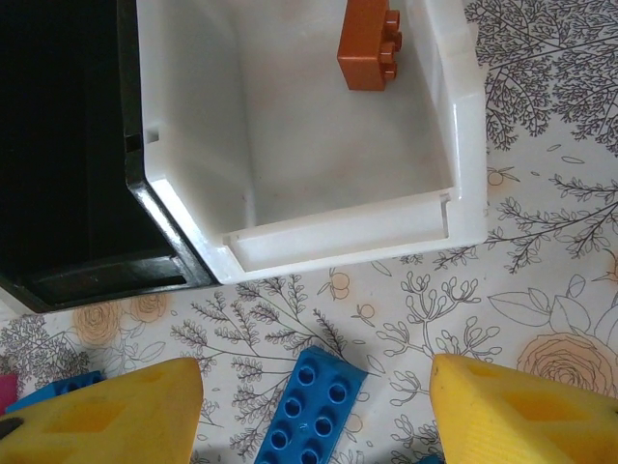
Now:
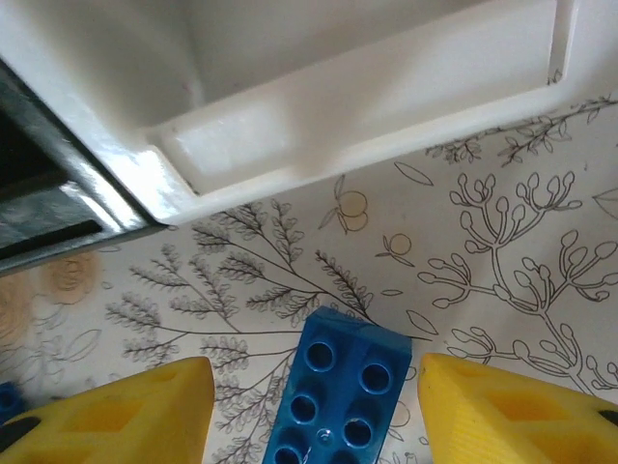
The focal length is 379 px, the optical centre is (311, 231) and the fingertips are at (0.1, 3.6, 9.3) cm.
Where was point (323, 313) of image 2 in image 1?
[312, 349]
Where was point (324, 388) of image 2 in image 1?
[306, 396]
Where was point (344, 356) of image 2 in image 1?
[320, 378]
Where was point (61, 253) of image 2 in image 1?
[154, 292]
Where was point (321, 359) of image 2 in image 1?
[306, 378]
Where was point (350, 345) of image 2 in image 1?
[325, 371]
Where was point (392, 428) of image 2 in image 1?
[349, 432]
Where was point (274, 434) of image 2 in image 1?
[272, 424]
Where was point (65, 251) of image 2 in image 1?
[157, 291]
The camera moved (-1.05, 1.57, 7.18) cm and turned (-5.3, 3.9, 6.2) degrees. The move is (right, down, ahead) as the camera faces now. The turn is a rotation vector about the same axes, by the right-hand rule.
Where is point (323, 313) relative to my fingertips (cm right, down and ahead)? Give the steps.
In image 1: (312, 349)
Lens distortion: small
With the camera's turn undone = (312, 349) rotated by (5.3, -3.9, -6.2) degrees = (297, 312)
Shift in x = 297 - 323 = -26 px
Pixels from centre = 297 - 311 = -14 px
Depth = (focal length * move right - pixels from centre * move ahead) / shift = (379 * (-1.05) - (-14) * 7.18) / (-26) = (-397.95 - (-100.52)) / (-26) = -297.43 / (-26) = 11.4 cm
Right of the camera = (x - centre x) * depth / focal length = (323 - 311) * 11.4 / 379 = 0.4 cm
Down from the camera = (y - centre y) * depth / focal length = (313 - 231) * 11.4 / 379 = 2.5 cm
Offset = (right, down, depth) - fingertips = (0.4, 2.5, 11.4) - (0.1, 3.6, 9.3) = (0.3, -1.1, 2.1) cm
Is that point where the fingertips would close? no
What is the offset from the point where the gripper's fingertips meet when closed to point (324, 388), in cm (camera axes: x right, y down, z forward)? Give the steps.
In image 1: (306, 396)
Lens distortion: small
With the camera's turn undone = (306, 396) rotated by (5.3, -3.9, -6.2) degrees = (296, 357)
Shift in y = 357 - 388 = -31 px
Pixels from centre = 357 - 231 = 126 px
Depth = (focal length * move down - pixels from centre * move ahead) / shift = (379 * 1.57 - 126 * 7.18) / (-31) = (595.03 - 904.68) / (-31) = -309.65 / (-31) = 10.0 cm
Right of the camera = (x - centre x) * depth / focal length = (324 - 311) * 10.0 / 379 = 0.3 cm
Down from the camera = (y - centre y) * depth / focal length = (388 - 231) * 10.0 / 379 = 4.1 cm
Offset = (right, down, depth) - fingertips = (0.3, 4.1, 10.0) - (0.1, 3.6, 9.3) = (0.2, 0.5, 0.7) cm
Is that point where the fingertips would close? yes
